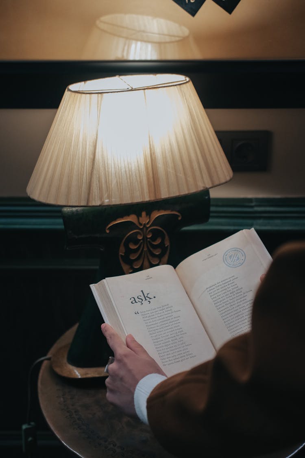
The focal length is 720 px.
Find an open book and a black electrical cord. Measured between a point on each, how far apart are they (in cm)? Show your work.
Open book: at (187, 301), depth ≈ 113.3 cm
Black electrical cord: at (29, 384), depth ≈ 136.7 cm
Difference in the image plane ≈ 33.8 cm
Depth difference = 136.7 - 113.3 = 23.4 cm
Total distance = sqrt(difference in the image plane^2 + depth difference^2) = sqrt(33.8^2 + 23.4^2) = 41.1 cm
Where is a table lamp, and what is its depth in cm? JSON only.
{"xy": [125, 182], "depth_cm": 108.8}
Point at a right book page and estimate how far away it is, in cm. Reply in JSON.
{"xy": [225, 283], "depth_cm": 114.1}
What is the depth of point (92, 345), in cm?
120.6
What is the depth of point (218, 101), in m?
1.421
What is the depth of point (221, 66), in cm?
137.7
